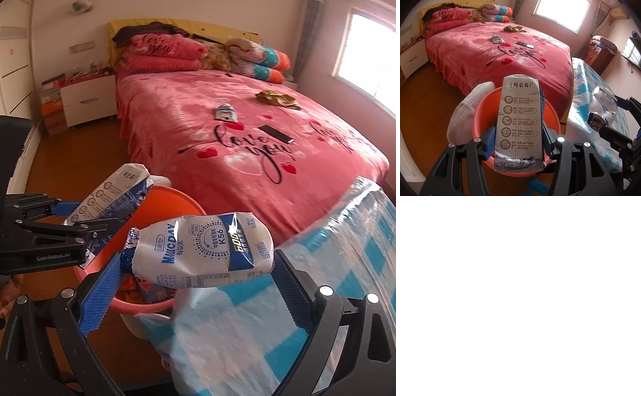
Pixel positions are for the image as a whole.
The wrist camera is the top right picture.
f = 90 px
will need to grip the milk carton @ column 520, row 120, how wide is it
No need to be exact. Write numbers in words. fifty-five millimetres
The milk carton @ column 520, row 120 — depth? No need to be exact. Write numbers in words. one hundred nine millimetres
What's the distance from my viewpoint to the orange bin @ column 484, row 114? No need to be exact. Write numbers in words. two hundred six millimetres
